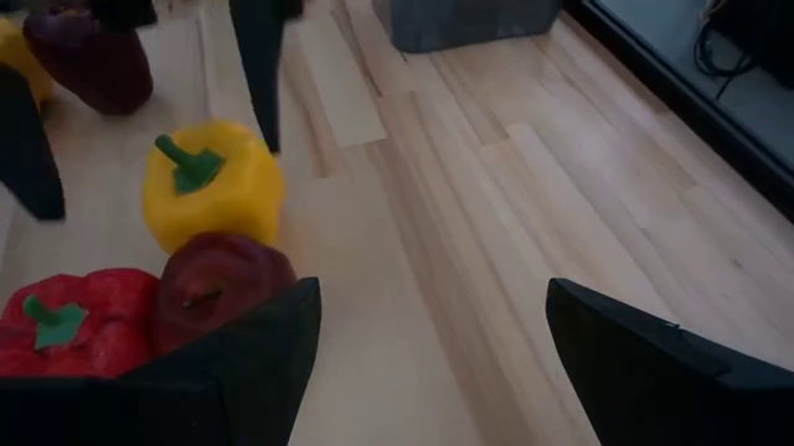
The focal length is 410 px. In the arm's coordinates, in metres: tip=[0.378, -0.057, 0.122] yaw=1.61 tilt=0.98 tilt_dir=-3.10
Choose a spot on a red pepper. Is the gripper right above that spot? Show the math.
Red pepper: at (76, 317)
Where the gripper would land: (421, 401)
Gap right in the picture: about -0.149 m
Gap up in the picture: about 0.018 m
Picture right, in the arm's axes = (cos(yaw), sin(yaw)) = (cos(1.61), sin(1.61)) = (-0.039, 0.999)
Picture up, in the arm's axes = (-sin(yaw), cos(yaw)) = (-0.999, -0.039)
Move = gap right * picture right + gap up * picture up = -0.149 * (-0.039, 0.999) + 0.018 * (-0.999, -0.039) = (-0.012, -0.150) m
Target = tip + move = (0.378, -0.057) + (-0.012, -0.150) = (0.366, -0.207) m
Length of the move = sqrt((-0.012)^2 + (-0.150)^2) = 0.150 m
Lined up (within 0.02 m)? 0.150 >= 0.02, so no
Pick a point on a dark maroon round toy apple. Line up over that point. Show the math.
Dark maroon round toy apple: at (92, 56)
Where the gripper would land: (421, 401)
Gap right in the picture: about -0.232 m
Gap up in the picture: about 0.215 m
Picture right, in the arm's axes = (cos(yaw), sin(yaw)) = (cos(1.61), sin(1.61)) = (-0.039, 0.999)
Picture up, in the arm's axes = (-sin(yaw), cos(yaw)) = (-0.999, -0.039)
Move = gap right * picture right + gap up * picture up = -0.232 * (-0.039, 0.999) + 0.215 * (-0.999, -0.039) = (-0.206, -0.240) m
Target = tip + move = (0.378, -0.057) + (-0.206, -0.240) = (0.172, -0.297) m
Length of the move = sqrt((-0.206)^2 + (-0.240)^2) = 0.316 m
Lined up before the move (within 0.02 m)? 0.316 >= 0.02, so no
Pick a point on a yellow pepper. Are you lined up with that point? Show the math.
Yellow pepper: at (214, 185)
Where the gripper would land: (421, 401)
Gap right in the picture: about -0.107 m
Gap up in the picture: about 0.088 m
Picture right, in the arm's axes = (cos(yaw), sin(yaw)) = (cos(1.61), sin(1.61)) = (-0.039, 0.999)
Picture up, in the arm's axes = (-sin(yaw), cos(yaw)) = (-0.999, -0.039)
Move = gap right * picture right + gap up * picture up = -0.107 * (-0.039, 0.999) + 0.088 * (-0.999, -0.039) = (-0.084, -0.110) m
Target = tip + move = (0.378, -0.057) + (-0.084, -0.110) = (0.294, -0.167) m
Length of the move = sqrt((-0.084)^2 + (-0.110)^2) = 0.138 m
Lined up (within 0.02 m)? 0.138 >= 0.02, so no
